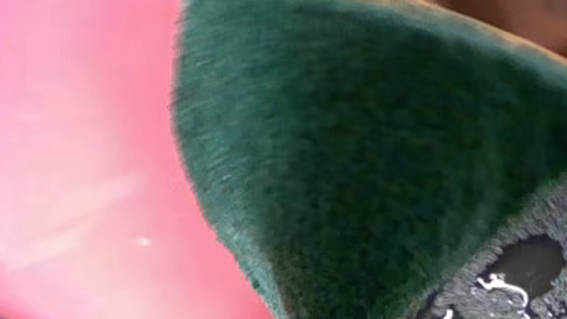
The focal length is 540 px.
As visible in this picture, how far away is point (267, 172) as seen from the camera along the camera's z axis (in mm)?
82

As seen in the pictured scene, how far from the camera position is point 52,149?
0.242m

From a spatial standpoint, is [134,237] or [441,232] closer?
[441,232]

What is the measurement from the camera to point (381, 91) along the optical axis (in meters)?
0.077

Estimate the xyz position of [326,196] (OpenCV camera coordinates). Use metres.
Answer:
(0.006, 0.005, 0.079)

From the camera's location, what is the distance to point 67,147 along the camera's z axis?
0.238 meters

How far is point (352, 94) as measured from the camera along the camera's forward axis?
0.078 metres

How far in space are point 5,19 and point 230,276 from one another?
142 millimetres

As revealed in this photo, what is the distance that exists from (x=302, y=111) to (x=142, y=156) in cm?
15.5

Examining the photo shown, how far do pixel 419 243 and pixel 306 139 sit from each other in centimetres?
2.2

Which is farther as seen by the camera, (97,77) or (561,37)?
(97,77)

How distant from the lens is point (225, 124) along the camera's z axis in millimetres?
85

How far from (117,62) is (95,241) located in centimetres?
7.9

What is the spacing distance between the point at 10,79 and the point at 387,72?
212 mm

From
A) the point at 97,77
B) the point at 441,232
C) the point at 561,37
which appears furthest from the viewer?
the point at 97,77

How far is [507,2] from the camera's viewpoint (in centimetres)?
15.8

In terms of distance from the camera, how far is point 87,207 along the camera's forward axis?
0.241m

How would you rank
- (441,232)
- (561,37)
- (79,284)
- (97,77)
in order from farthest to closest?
(79,284), (97,77), (561,37), (441,232)

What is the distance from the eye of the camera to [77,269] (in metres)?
0.251

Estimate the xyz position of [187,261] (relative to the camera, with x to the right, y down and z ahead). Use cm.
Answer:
(-3.9, 4.2, 22.5)

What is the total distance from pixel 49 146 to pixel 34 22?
5.1 cm

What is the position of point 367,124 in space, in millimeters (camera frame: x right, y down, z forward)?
(12, -5, 77)
